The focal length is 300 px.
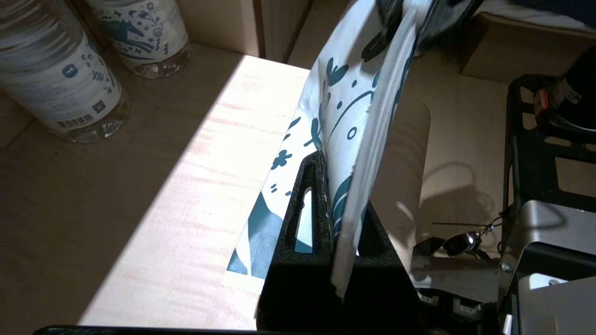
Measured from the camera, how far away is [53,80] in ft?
0.682

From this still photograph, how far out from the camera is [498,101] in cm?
136.3

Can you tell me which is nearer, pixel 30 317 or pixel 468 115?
pixel 30 317

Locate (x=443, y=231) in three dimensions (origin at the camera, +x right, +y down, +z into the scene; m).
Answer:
(0.504, 0.209, 1.053)

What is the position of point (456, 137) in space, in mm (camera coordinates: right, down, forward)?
(655, -143, 1257)

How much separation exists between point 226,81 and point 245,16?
0.064m

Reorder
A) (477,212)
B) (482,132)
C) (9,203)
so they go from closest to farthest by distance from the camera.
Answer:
(9,203)
(477,212)
(482,132)

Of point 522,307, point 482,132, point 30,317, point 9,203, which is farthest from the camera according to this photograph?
point 482,132

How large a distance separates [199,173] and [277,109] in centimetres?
9.5

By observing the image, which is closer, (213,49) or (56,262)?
(56,262)

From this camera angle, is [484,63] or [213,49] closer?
[213,49]

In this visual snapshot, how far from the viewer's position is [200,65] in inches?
12.60

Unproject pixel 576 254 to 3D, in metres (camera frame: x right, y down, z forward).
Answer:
(0.295, 0.087, 0.320)

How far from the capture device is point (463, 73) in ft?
4.719

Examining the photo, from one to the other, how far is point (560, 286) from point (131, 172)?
0.389 meters

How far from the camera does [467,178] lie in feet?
3.803

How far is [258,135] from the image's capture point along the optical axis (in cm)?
27.7

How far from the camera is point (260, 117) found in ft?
0.940

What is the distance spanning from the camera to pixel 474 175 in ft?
3.836

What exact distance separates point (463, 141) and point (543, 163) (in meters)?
0.950

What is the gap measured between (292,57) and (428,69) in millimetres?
658

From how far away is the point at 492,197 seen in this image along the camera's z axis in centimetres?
112.2

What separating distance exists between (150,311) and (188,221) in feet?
0.215
